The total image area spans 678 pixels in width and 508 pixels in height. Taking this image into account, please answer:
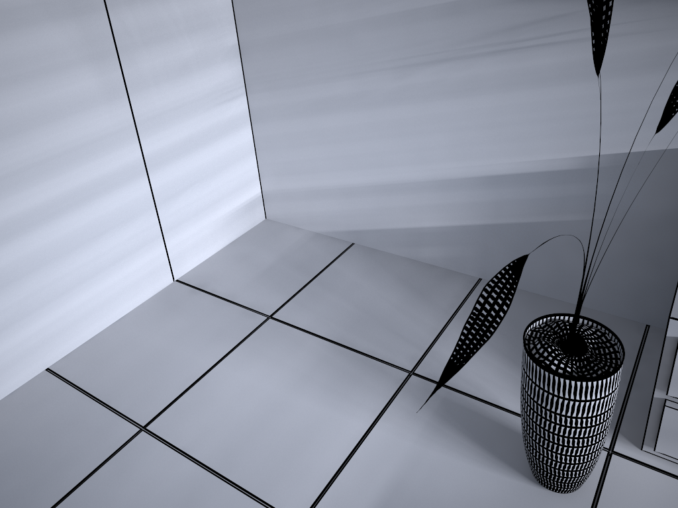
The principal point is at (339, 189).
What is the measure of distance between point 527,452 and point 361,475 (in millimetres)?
439

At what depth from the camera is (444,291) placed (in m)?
2.27

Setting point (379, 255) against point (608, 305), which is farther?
point (379, 255)

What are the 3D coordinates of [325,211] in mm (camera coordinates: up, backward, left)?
(-102, -2669, 62)

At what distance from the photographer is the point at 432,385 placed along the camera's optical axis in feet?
6.04

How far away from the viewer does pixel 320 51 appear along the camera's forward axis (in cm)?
232

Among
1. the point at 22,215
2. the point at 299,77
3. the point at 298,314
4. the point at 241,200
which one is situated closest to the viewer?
the point at 22,215

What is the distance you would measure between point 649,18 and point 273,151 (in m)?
1.62

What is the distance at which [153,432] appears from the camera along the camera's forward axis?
1.76 m

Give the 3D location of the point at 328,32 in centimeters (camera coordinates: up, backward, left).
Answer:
(61, -226, 4)

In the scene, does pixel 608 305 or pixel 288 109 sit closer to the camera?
pixel 608 305

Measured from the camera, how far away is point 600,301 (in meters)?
2.08

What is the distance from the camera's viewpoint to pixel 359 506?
1494mm

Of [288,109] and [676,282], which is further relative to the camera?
[288,109]

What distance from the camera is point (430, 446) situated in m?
1.64

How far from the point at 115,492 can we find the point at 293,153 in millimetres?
1492

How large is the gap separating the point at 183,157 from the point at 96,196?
1.37 feet

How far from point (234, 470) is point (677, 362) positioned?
1178mm

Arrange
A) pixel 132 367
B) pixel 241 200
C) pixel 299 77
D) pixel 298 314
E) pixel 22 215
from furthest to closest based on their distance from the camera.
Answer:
pixel 241 200 → pixel 299 77 → pixel 298 314 → pixel 132 367 → pixel 22 215

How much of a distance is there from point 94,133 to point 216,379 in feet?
3.11

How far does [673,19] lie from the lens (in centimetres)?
160

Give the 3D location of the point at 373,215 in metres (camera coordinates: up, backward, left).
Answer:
(-0.12, -2.52, -0.15)

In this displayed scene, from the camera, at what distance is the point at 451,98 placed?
2081mm
